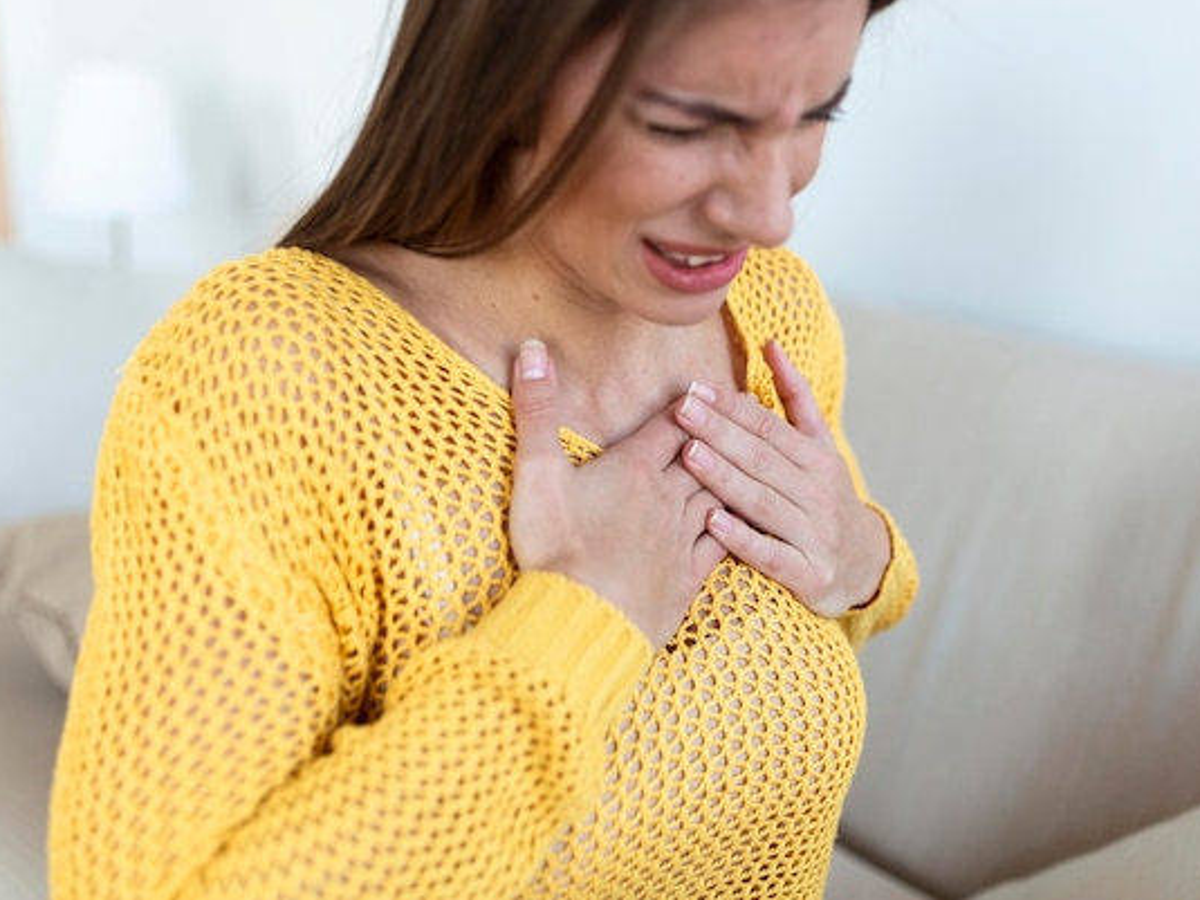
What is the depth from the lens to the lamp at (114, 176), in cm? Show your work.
Edges: (114, 61), (114, 266)
Actual span parallel to the image plane ≈ 37.7 cm
Apparent span = 266 − 61 = 205 px
Focal length ≈ 1360 px
Depth = focal length × actual span ÷ apparent span = 1360 × 37.7 ÷ 205 = 250.1 cm
